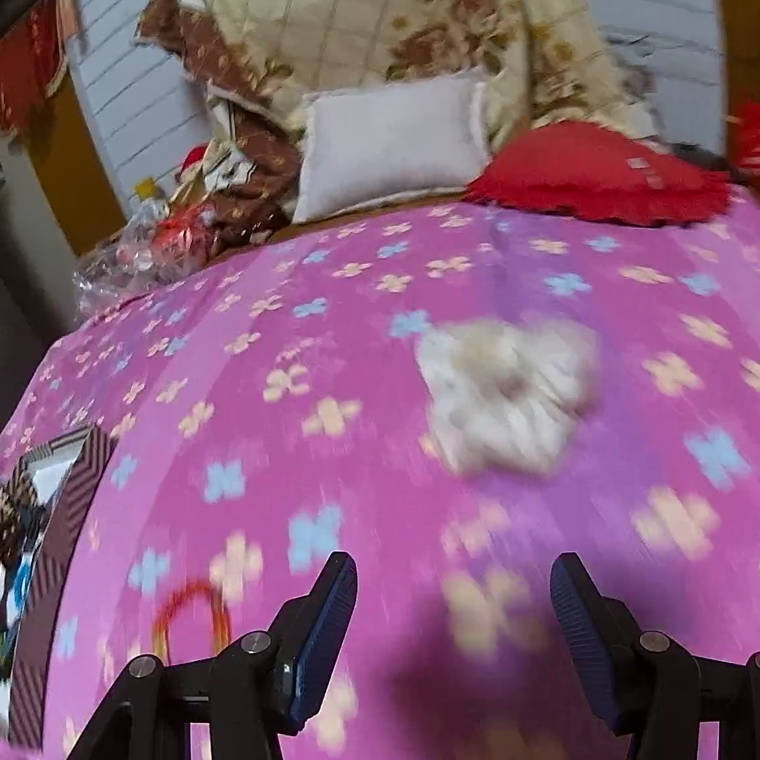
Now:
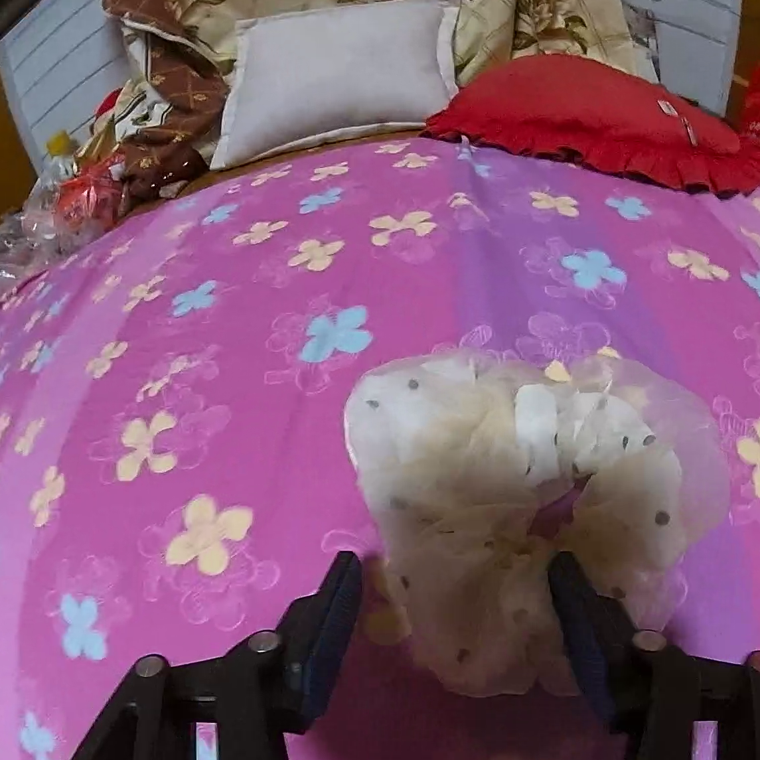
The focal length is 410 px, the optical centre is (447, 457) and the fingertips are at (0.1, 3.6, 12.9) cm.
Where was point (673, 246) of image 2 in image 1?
[630, 266]
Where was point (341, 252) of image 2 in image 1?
[410, 283]
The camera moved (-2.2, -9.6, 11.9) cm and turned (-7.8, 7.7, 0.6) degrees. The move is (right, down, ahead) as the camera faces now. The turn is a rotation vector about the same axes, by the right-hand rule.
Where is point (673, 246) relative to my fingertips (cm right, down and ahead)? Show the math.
Same point in image 1: (630, 266)
Lens distortion: too large to triangulate
Depth ~ 22.5 cm
Right of the camera ~ 15.7 cm
Down from the camera ~ -14.7 cm
From the fingertips = (right, down, depth) - fingertips = (15.7, -14.7, 22.5) - (0.1, 3.6, 12.9) = (15.6, -18.3, 9.6) cm
Between the fingers? no
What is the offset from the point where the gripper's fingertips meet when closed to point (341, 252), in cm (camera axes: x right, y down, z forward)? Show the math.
Same point in image 1: (410, 283)
Lens distortion: significant, but it mostly cancels in the depth
Without the rotation = (410, 283) rotated by (7.8, -7.7, -0.6) degrees = (346, 208)
Disparity in y = 208 - 252 = -44 px
Pixels from centre = 208 - 457 = -249 px
Depth = (focal length * move down - pixels from centre * move ahead) / disparity = (410 * (-9.6) - (-249) * 11.9) / (-44) = (-3936 - (-2963.1)) / (-44) = -972.9 / (-44) = 22.1 cm
Right of the camera ~ -6.4 cm
Down from the camera ~ -12.5 cm
From the fingertips = (right, down, depth) - fingertips = (-6.4, -12.5, 22.1) - (0.1, 3.6, 12.9) = (-6.5, -16.1, 9.2) cm
Between the fingers? no
